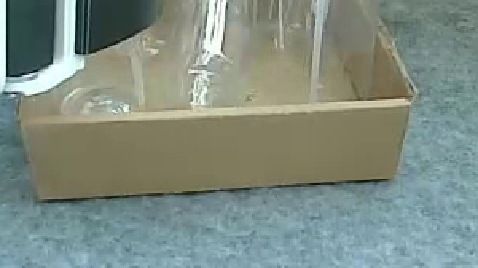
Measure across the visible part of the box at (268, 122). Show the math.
True size ≈ 15.1 cm
Opposite edges: (31, 164), (413, 98)
Apparent size = √((413 − 31)² + (164 − 98)²) = 388 px
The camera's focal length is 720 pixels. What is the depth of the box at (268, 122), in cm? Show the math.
Depth = focal length × true size / apparent size = 720 × 15.1 / 388 = 28.0 cm
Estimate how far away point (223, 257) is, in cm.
27.4
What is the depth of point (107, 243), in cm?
27.7
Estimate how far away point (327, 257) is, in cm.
27.6
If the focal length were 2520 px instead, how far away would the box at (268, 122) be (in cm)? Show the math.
Depth = focal length × true size / apparent size = 2520 × 15.1 / 388 = 98.1 cm
